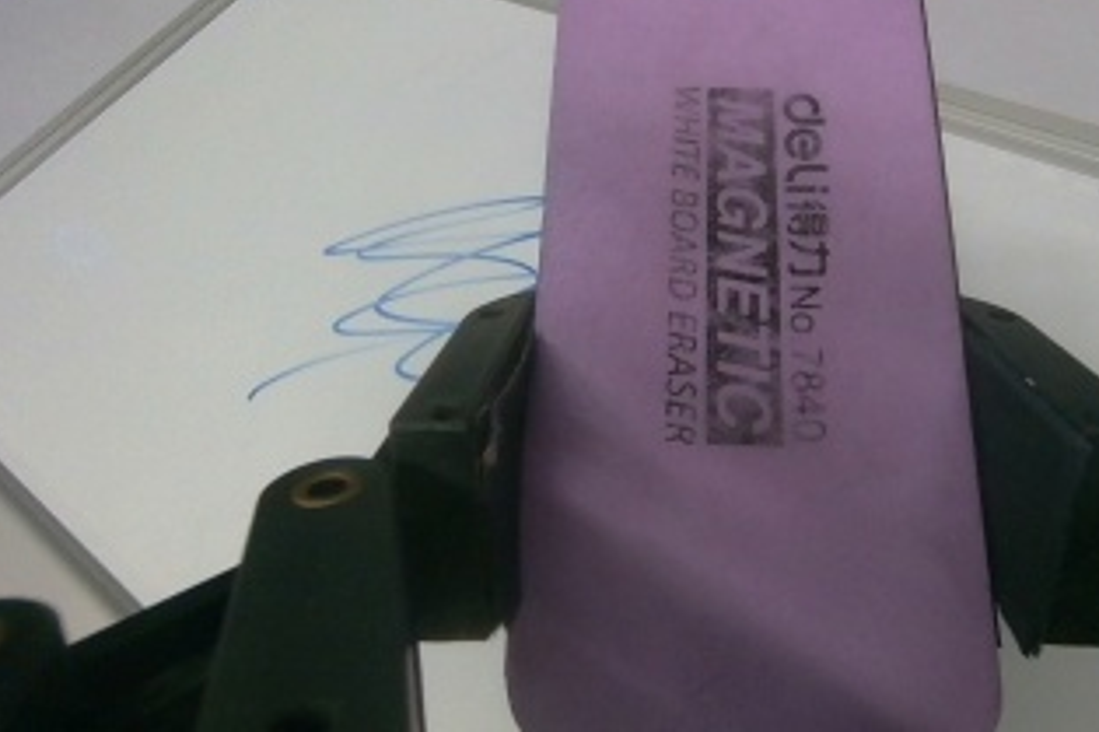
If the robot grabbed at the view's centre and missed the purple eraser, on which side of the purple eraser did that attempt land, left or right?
Left
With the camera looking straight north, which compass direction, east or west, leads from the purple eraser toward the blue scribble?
West
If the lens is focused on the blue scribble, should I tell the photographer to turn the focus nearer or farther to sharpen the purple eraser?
Nearer
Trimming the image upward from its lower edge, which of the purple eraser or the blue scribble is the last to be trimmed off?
The blue scribble
